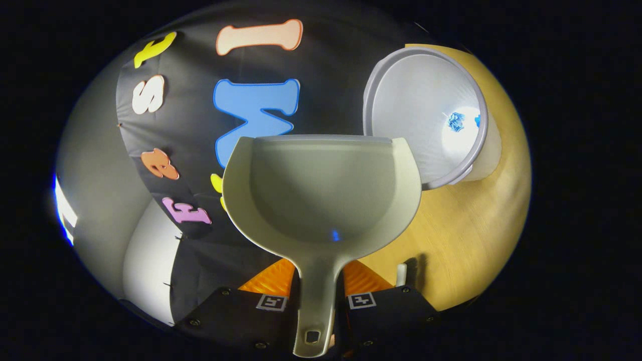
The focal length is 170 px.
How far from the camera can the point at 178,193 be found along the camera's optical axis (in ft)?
1.410

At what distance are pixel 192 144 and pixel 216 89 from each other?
19.1 centimetres

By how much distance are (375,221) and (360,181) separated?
4.8 centimetres

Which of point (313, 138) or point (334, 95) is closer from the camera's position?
point (313, 138)

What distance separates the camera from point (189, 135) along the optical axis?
337mm

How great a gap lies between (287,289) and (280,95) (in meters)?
0.458

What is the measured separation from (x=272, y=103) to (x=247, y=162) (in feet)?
1.002

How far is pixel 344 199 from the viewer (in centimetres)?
15.8

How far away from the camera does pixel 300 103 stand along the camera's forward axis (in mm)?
380

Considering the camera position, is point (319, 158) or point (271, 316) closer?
point (271, 316)

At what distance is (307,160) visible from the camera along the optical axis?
0.168 m

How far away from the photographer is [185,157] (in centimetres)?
36.8

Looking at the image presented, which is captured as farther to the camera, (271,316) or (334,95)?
(334,95)

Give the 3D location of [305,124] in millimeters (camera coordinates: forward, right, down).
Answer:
(421, -32, -228)

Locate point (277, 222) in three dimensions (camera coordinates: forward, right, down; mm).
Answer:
(154, -38, 29)

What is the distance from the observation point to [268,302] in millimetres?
63

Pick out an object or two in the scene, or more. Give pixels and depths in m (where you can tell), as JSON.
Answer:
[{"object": "dustpan", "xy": [321, 190], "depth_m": 0.162}, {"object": "garbage bin", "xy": [396, 95]}]

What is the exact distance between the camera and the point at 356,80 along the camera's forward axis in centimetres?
35.8
